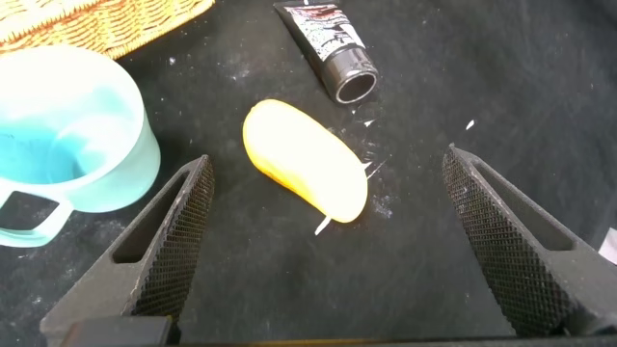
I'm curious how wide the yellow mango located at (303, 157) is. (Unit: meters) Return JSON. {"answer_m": 0.054}
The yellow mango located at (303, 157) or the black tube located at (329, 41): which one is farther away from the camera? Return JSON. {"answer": "black tube"}
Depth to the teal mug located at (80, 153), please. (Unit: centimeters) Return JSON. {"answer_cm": 23.6}
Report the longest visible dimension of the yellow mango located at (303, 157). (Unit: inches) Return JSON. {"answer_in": 4.5}
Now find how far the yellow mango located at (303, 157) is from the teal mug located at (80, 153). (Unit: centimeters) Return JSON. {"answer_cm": 17.0}
